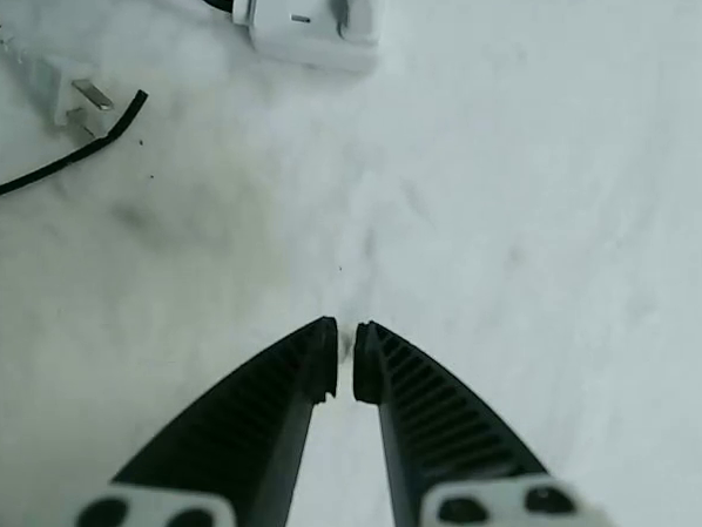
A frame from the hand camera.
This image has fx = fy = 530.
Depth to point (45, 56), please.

7.9 inches

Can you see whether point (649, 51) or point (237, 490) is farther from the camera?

point (649, 51)

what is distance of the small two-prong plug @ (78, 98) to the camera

7.7 inches

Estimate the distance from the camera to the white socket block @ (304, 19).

7.3 inches

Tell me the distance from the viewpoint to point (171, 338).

7.9 inches

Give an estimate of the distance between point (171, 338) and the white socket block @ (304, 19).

4.9 inches

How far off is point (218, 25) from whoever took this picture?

8.0 inches

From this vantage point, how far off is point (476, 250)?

8.1 inches

